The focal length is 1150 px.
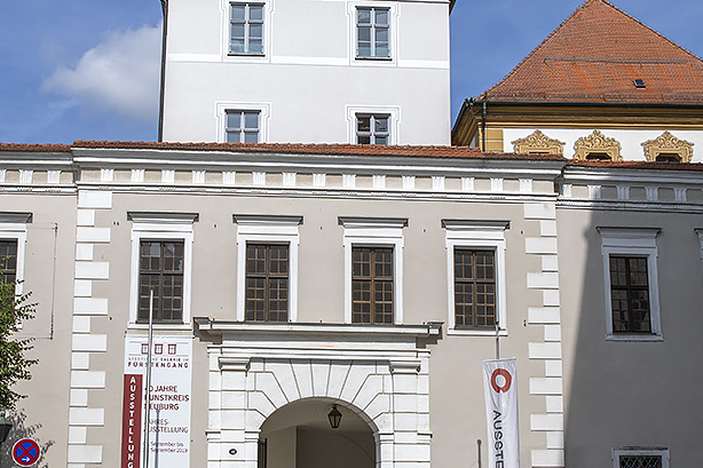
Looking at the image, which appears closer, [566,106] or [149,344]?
[149,344]

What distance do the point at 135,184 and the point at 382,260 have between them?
6.06 m

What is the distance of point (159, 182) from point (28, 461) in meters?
7.93

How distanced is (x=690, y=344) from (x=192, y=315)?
11.8m

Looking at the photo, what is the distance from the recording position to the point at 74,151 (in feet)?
87.4

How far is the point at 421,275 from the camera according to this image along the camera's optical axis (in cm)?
2695

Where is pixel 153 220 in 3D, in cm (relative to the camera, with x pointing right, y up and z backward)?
(-460, 32, -2664)

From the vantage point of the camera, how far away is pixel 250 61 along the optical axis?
3308 centimetres

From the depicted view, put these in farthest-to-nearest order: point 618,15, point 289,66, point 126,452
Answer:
point 618,15 > point 289,66 > point 126,452

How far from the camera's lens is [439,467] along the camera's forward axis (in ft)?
85.3

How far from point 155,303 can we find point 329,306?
4002 millimetres

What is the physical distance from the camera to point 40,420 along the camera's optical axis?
83.9 ft

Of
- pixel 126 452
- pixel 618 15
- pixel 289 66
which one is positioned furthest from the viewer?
pixel 618 15

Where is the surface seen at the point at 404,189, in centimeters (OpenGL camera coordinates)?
(125, 106, -2734)

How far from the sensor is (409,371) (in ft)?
85.8

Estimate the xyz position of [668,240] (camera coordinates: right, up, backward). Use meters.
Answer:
(7.65, -0.16, -28.19)

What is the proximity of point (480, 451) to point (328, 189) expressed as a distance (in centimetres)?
697

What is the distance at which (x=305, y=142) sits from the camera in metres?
32.7

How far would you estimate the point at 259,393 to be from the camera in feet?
84.5

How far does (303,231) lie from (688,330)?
9444 millimetres

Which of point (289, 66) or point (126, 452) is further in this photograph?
point (289, 66)

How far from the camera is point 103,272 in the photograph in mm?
26259
